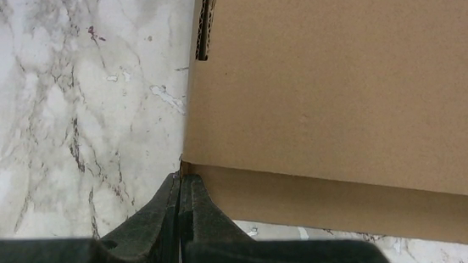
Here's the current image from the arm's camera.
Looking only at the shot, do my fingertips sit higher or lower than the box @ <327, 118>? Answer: Lower.
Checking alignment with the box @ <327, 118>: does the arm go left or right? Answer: Right.
